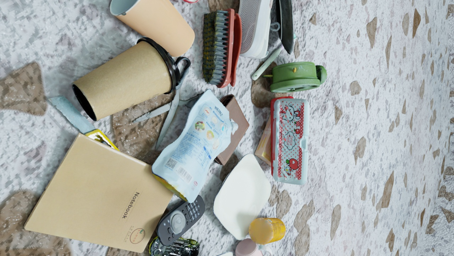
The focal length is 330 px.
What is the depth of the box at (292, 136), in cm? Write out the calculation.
Opposite edges: (290, 98), (290, 184)
Actual size parallel to the image plane ≈ 20.2 cm
Apparent size = 184 - 98 = 86 px
Depth = focal length · actual size / apparent size = 330 · 20.2 / 86 = 77.5 cm
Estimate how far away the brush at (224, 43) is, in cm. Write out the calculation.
Opposite edges: (223, 9), (221, 88)
Actual size parallel to the image plane ≈ 15.0 cm
Apparent size = √((223 - 221)² + (88 - 9)²) = 79 px
Depth = focal length · actual size / apparent size = 330 · 15.0 / 79 = 62.7 cm
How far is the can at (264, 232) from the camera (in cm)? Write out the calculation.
Opposite edges: (248, 231), (285, 231)
Actual size parallel to the image plane ≈ 9.0 cm
Apparent size = 285 - 248 = 37 px
Depth = focal length · actual size / apparent size = 330 · 9.0 / 37 = 80.3 cm
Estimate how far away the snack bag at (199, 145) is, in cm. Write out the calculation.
Opposite edges: (225, 107), (168, 189)
Actual size parallel to the image plane ≈ 18.2 cm
Apparent size = √((225 - 168)² + (189 - 107)²) = 100 px
Depth = focal length · actual size / apparent size = 330 · 18.2 / 100 = 60.1 cm
